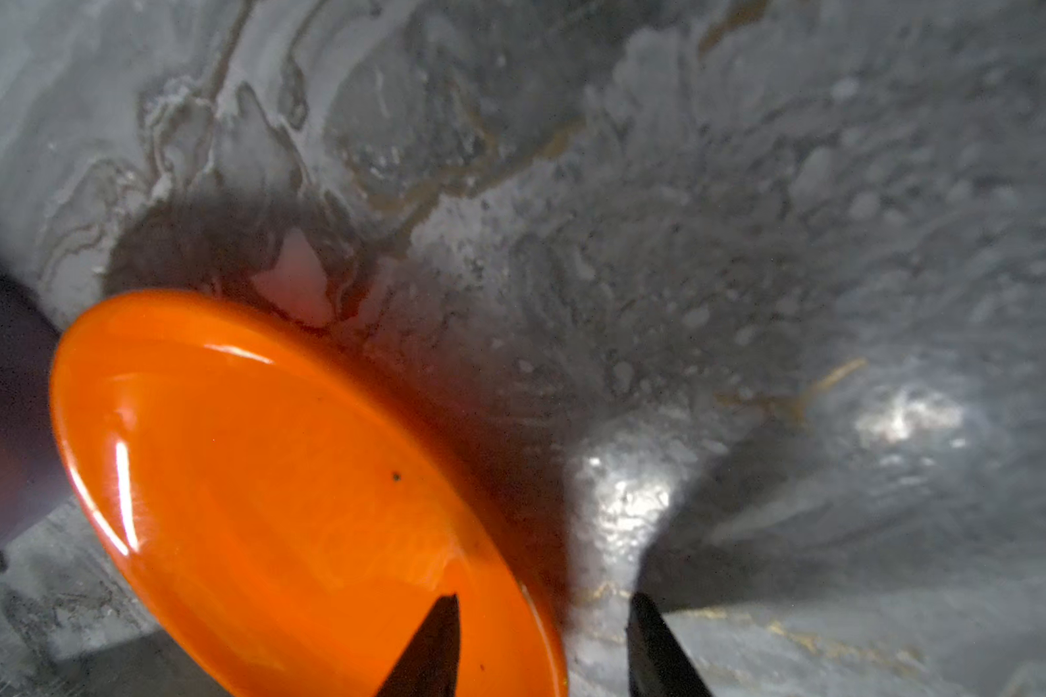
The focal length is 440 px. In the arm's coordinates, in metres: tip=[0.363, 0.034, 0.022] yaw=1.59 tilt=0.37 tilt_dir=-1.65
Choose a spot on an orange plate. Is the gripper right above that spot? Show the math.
Orange plate: pixel (285, 513)
Going straight down, the gripper lands at: (538, 621)
Error right in the picture ≈ -0.079 m
Error up in the picture ≈ -0.001 m
Picture right, in the arm's axes = (cos(yaw), sin(yaw)) = (cos(1.59), sin(1.59)) = (-0.019, 1.000)
Picture up, in the arm's axes = (-sin(yaw), cos(yaw)) = (-1.000, -0.019)
Move = error right × picture right + error up × picture up = -0.079 × (-0.019, 1.000) + (-0.001) × (-1.000, -0.019) = (0.003, -0.079) m
Goal = tip + move = (0.363, 0.034) + (0.003, -0.079) = (0.366, -0.045) m
Distance to move = √(0.003² + (-0.079)²) = 0.079 m
Lined up (within 0.02 m)? 0.079 ≥ 0.02, so no
